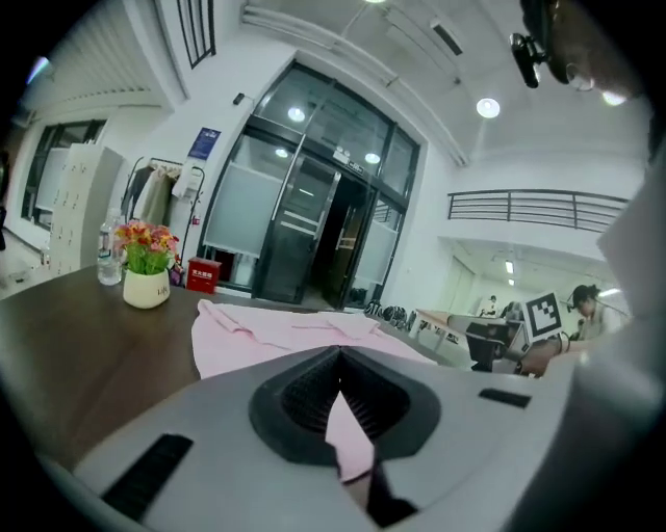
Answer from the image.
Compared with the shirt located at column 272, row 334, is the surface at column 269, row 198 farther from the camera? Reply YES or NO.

YES

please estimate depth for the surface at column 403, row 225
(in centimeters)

333.9 cm

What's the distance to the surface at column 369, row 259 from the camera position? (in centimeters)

324.0 cm

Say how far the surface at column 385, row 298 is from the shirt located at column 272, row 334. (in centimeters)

329.0 cm

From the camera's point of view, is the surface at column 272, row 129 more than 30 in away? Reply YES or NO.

YES

